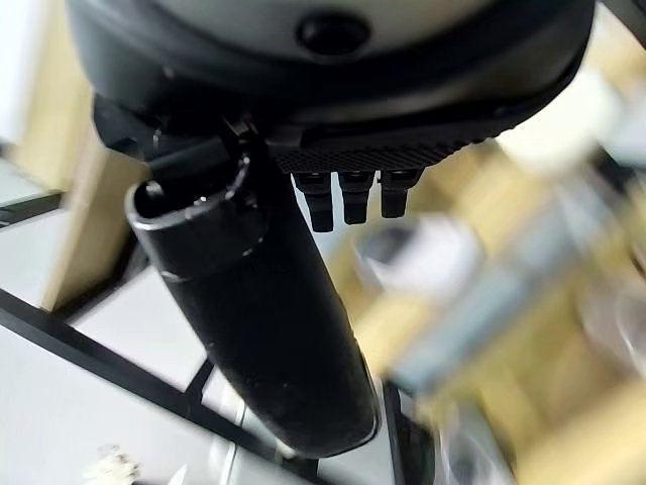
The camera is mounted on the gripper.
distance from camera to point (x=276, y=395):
8 centimeters
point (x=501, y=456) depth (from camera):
54 centimeters
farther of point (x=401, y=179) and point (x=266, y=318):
point (x=401, y=179)
